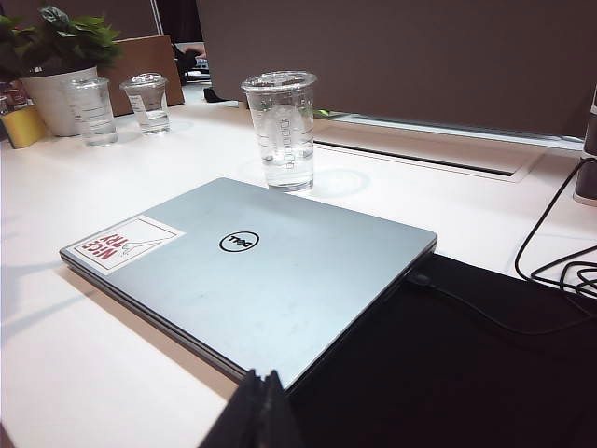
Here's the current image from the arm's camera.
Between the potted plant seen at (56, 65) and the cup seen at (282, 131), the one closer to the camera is the cup.
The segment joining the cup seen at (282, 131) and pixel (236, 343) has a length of 12 inches.
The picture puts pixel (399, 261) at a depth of 15 inches.
